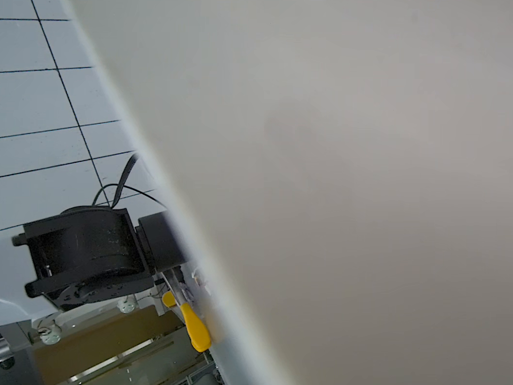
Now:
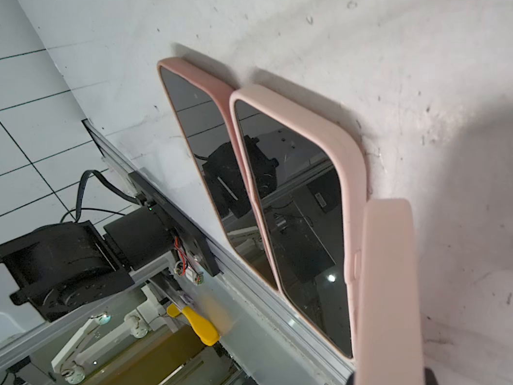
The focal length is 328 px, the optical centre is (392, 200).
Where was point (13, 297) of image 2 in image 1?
[28, 287]
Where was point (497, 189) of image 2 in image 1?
out of view
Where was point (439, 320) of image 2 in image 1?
out of view
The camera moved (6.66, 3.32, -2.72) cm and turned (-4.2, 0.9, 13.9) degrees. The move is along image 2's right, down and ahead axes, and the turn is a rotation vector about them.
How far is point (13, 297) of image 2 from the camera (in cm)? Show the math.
Same point in image 1: (28, 287)
Lens distortion: small, but non-square pixels can throw off triangulation
Depth by eye ≈ 30.8 cm
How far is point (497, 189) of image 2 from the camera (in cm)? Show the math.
Same point in image 1: out of view, so can't triangulate
Depth by eye ≈ 8.9 cm
